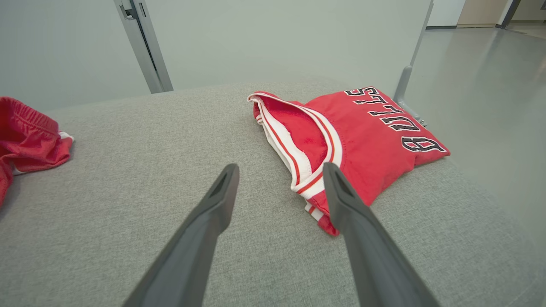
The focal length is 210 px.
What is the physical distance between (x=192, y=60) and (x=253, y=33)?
221 mm

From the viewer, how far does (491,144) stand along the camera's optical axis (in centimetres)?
115.4

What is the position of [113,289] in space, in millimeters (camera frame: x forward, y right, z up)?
(148, -115, -100)

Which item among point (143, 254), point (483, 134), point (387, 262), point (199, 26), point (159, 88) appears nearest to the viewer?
point (387, 262)

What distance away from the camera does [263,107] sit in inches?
10.89

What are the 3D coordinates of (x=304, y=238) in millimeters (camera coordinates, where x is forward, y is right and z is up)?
(176, 28, -72)

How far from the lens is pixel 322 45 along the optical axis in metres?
0.77

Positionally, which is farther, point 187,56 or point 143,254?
point 187,56

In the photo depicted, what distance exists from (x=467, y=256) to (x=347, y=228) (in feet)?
0.56

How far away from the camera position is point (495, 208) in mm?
198

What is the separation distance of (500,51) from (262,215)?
390.5 centimetres

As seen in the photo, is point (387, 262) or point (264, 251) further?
point (264, 251)

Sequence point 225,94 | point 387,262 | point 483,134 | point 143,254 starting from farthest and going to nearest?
1. point 483,134
2. point 225,94
3. point 143,254
4. point 387,262

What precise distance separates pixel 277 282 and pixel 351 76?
2.908ft

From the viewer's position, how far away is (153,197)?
0.20m

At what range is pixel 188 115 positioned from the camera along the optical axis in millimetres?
321

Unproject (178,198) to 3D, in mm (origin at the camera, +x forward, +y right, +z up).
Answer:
(203, -90, -44)

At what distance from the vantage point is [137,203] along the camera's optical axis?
0.20 m

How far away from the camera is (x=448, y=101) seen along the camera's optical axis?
154.6 centimetres

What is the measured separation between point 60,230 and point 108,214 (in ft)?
0.13

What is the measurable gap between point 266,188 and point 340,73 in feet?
2.56

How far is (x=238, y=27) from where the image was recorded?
66.8cm

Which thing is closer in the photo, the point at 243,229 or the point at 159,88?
the point at 243,229
